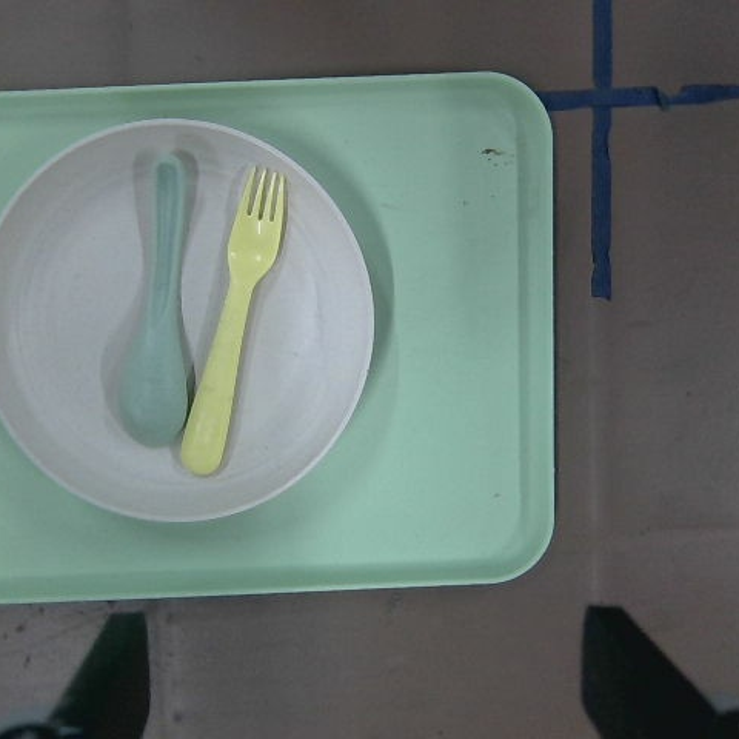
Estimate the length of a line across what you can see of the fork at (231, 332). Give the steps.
Real span ~ 15.9 cm
Edges: (197, 472), (272, 171)
Apparent span = sqrt((272 - 197)**2 + (472 - 171)**2) = 310 px
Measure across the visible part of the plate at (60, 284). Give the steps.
Real span ~ 20.1 cm
Edges: (173, 119), (173, 519)
Apparent span = 519 - 119 = 400 px
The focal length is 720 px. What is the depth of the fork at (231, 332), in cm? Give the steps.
Distance from the camera = focal length * real span / apparent span = 720 * 15.9 / 310 = 36.9 cm
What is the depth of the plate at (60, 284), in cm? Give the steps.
Distance from the camera = focal length * real span / apparent span = 720 * 20.1 / 400 = 36.2 cm
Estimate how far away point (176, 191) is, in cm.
35.6
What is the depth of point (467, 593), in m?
0.393
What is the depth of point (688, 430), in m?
0.384
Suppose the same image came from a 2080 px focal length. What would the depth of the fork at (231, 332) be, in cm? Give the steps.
Distance from the camera = focal length * real span / apparent span = 2080 * 15.9 / 310 = 106.7 cm
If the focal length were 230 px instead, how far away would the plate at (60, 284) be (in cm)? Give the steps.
Distance from the camera = focal length * real span / apparent span = 230 * 20.1 / 400 = 11.6 cm
